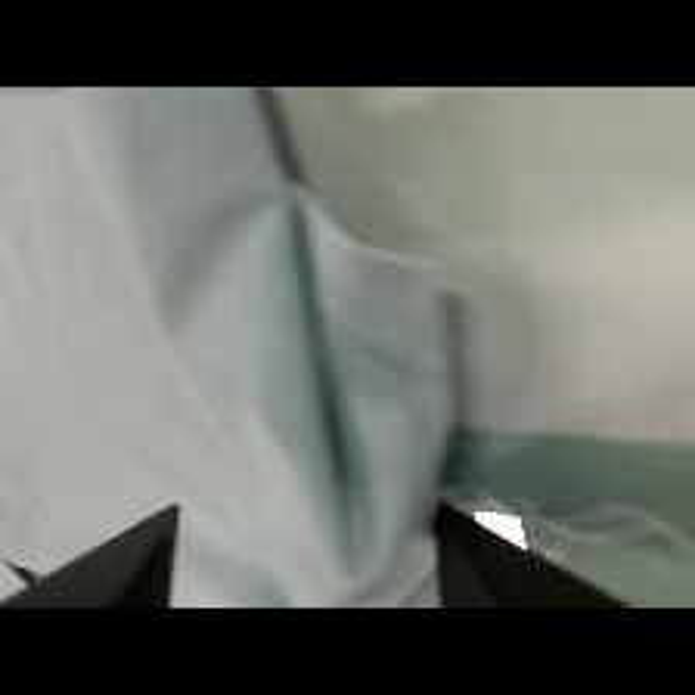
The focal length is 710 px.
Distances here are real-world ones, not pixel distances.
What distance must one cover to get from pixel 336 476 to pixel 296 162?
8.5 cm

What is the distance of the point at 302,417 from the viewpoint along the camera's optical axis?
19.6 cm

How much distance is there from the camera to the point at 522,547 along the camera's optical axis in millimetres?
169

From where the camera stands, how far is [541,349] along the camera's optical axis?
0.468 ft

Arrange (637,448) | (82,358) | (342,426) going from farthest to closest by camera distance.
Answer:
(82,358) → (342,426) → (637,448)

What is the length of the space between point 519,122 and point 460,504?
9.2 cm

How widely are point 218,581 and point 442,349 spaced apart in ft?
0.511

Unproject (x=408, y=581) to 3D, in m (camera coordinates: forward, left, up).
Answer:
(0.203, -0.030, -0.056)

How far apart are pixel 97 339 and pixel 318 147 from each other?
128mm

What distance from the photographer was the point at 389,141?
0.144 meters

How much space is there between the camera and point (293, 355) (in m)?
0.188

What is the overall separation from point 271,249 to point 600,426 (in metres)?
0.087

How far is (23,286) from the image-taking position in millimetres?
268

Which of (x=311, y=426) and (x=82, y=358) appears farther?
(x=82, y=358)

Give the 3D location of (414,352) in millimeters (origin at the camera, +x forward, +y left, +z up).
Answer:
(164, -26, 8)

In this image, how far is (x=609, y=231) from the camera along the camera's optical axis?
0.401 feet

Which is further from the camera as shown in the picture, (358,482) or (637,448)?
(358,482)

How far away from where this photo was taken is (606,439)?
0.143m

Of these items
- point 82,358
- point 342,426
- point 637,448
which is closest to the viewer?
point 637,448

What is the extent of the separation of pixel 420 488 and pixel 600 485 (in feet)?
0.151

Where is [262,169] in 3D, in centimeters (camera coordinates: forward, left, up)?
(16.9, 0.9, 5.2)

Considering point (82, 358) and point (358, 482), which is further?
point (82, 358)

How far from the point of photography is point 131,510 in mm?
297
